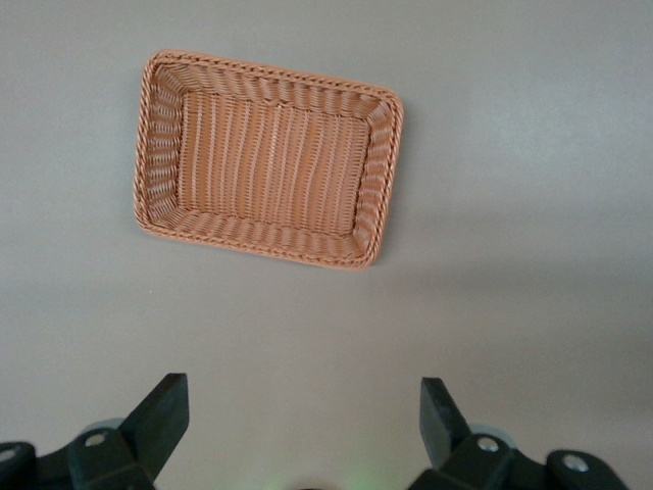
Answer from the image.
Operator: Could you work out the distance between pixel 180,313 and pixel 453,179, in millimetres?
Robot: 470mm
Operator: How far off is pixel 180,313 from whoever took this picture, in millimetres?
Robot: 628mm
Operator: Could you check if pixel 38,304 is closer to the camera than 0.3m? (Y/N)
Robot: N
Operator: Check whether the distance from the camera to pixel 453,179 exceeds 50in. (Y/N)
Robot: N
